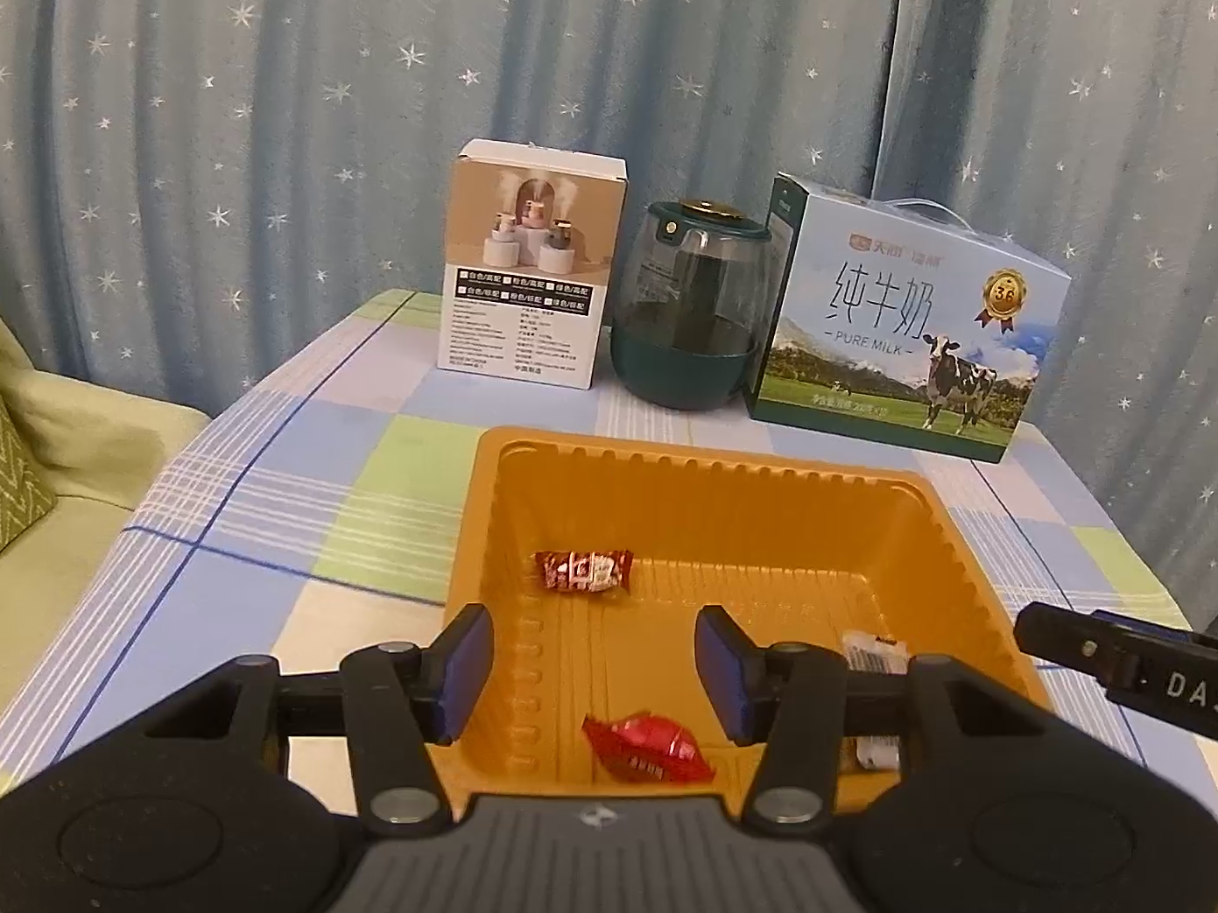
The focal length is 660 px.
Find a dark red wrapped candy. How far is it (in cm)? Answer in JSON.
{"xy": [584, 572], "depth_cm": 34.4}
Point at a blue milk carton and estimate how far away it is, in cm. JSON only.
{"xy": [912, 344], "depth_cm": 52.0}
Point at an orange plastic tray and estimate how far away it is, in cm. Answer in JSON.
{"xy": [702, 480], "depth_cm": 36.4}
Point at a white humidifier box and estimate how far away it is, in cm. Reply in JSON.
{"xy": [527, 300], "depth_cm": 52.2}
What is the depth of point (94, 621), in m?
0.27
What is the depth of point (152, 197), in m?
0.74
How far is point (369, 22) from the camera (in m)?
0.59
